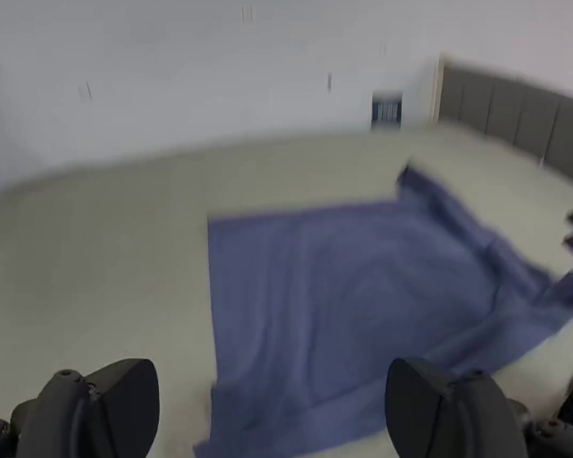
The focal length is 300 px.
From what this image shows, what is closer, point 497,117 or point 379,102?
point 497,117

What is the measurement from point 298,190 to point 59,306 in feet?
1.79

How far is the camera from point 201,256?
50.1 centimetres

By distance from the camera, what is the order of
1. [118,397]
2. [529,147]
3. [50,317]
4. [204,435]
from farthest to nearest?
1. [529,147]
2. [50,317]
3. [204,435]
4. [118,397]

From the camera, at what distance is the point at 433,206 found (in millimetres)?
606

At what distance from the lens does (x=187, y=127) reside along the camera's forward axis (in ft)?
3.62

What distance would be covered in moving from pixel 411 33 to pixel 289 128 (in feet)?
2.51

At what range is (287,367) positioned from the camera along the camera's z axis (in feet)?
1.07

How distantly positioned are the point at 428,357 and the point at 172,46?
117.5 cm

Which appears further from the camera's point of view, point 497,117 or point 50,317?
point 497,117

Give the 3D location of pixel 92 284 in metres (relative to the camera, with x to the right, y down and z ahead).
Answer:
(-0.324, 0.094, 0.435)

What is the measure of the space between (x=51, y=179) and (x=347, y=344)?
3.595ft

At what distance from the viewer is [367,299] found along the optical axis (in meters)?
0.42

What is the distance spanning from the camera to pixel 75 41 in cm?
77.7

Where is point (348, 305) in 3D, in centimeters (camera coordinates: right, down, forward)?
(8.6, 10.7, 40.9)

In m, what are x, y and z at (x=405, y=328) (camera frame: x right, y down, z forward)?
(0.159, 0.132, 0.371)

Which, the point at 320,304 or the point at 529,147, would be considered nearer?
the point at 320,304

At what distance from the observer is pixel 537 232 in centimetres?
54.9

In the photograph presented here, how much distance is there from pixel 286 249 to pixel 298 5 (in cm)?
101.9

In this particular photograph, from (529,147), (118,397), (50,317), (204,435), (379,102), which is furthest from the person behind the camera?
(379,102)

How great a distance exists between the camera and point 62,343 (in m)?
0.33

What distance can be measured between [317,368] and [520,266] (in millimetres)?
417

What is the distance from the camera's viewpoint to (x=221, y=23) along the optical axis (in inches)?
36.66
